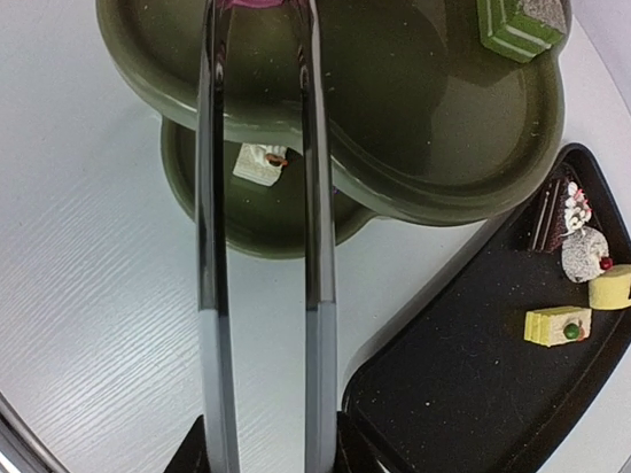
Between the yellow roll and the black rectangular tray at <468, 392>, which sits closer to the robot's fingertips? The black rectangular tray.
Is the yellow-green slice or the green cake at <514, 2> located farther from the gripper's fingertips? The yellow-green slice.
Is the chocolate cake at <546, 219> within 5 in of the gripper fingertips along a straight line? No.
